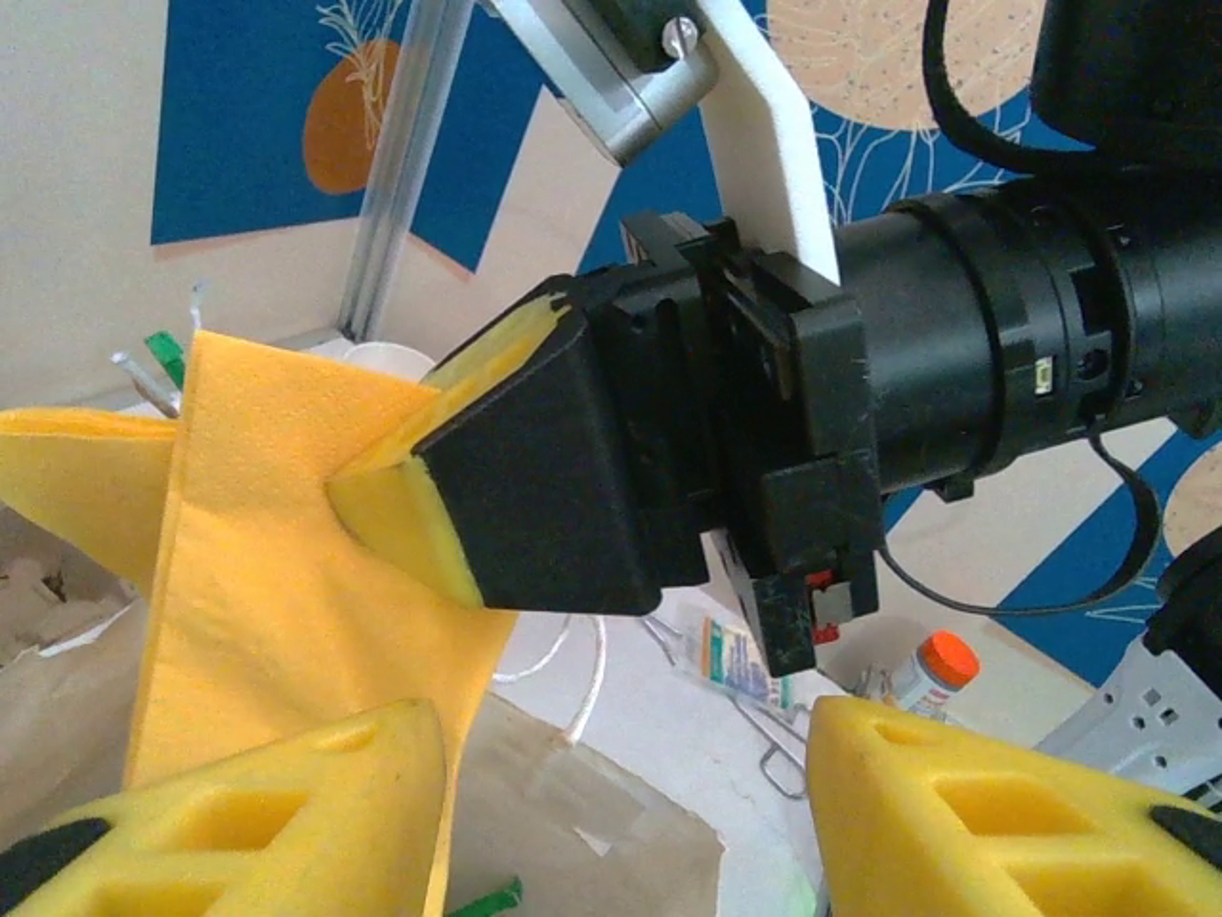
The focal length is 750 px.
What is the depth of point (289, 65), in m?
0.65
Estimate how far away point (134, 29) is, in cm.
52.6
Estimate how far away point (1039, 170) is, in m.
0.14
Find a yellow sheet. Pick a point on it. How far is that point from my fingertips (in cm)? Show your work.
Where the fingertips would meet: pixel (624, 737), depth ~ 9.4 cm
Yellow sheet: pixel (287, 631), depth ~ 16.0 cm
Forward = object depth - fingertip depth = 16.0 - 9.4 = 6.6 cm
Right of the fingertips ~ -7.1 cm
Down from the fingertips ~ 0.2 cm
Total distance = sqrt(forward**2 + right**2 + down**2) = sqrt(6.6**2 + (-7.1)**2 + 0.2**2) = 9.7 cm
